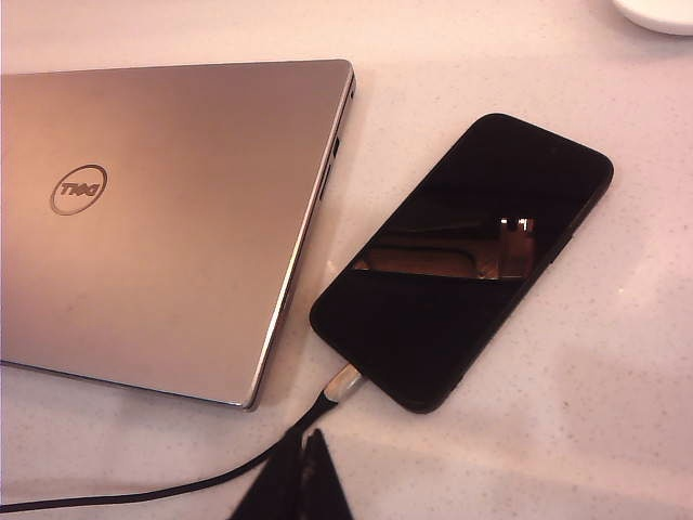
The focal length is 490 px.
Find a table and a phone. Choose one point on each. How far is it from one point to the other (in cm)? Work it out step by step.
Table: pixel (606, 411), depth ≈ 20.6 cm
Phone: pixel (467, 260), depth ≈ 24.4 cm
Offset across the image ≈ 8.0 cm
Depth offset = 24.4 - 20.6 = 3.8 cm
Total distance = √(offset across the image² + depth offset²) = √(8.0² + 3.8²) = 8.9 cm
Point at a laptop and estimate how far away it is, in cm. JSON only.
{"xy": [164, 217], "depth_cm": 29.0}
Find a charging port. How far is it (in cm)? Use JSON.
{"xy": [357, 372], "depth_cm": 23.2}
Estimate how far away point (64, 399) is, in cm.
26.6
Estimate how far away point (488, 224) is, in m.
0.25
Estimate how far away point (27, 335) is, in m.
0.27
